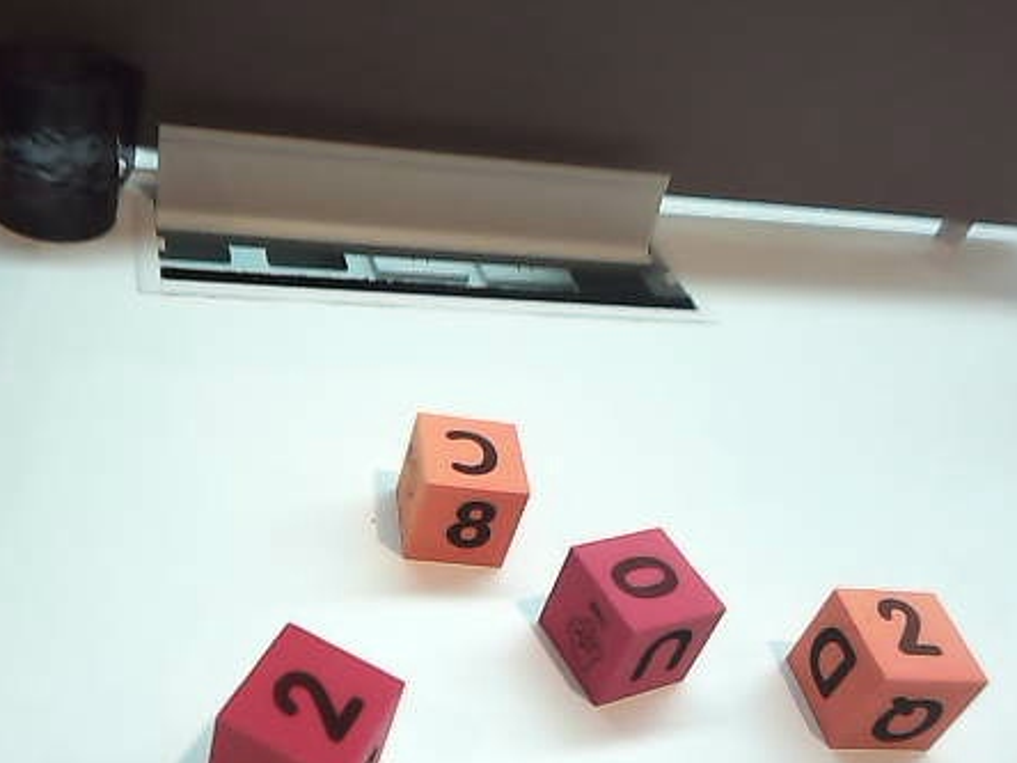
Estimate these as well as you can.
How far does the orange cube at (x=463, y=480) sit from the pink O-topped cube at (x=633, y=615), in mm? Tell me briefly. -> They're about 97 mm apart.
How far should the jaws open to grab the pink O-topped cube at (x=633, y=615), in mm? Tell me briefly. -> That'd be about 68 mm.
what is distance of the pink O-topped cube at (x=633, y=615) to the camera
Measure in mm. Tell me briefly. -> Somewhere near 428 mm.
